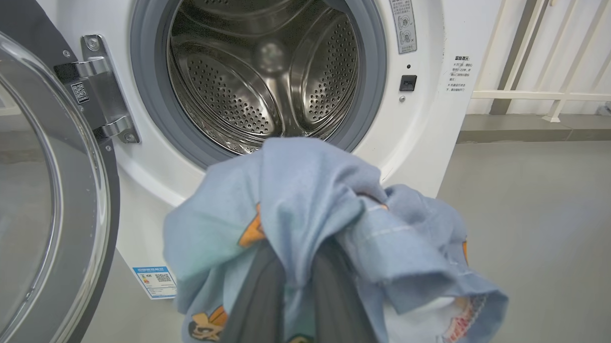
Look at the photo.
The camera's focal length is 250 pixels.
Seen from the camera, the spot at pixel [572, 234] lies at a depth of 68.8 centimetres.
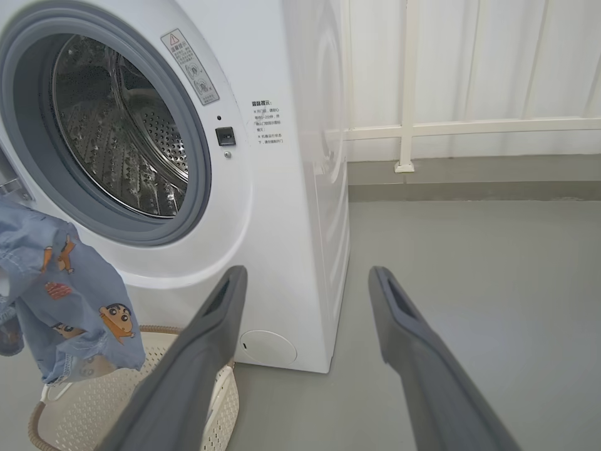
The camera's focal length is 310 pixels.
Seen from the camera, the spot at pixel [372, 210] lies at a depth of 110.5 centimetres.
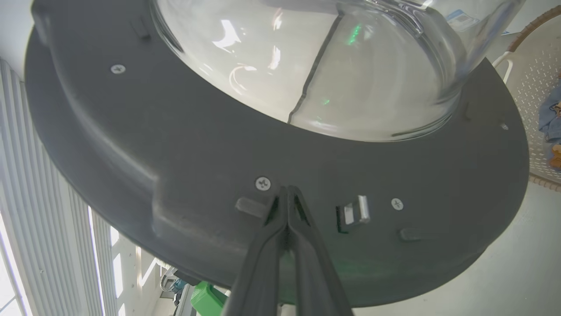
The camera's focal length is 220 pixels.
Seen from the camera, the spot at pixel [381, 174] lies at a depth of 12.3 centimetres.
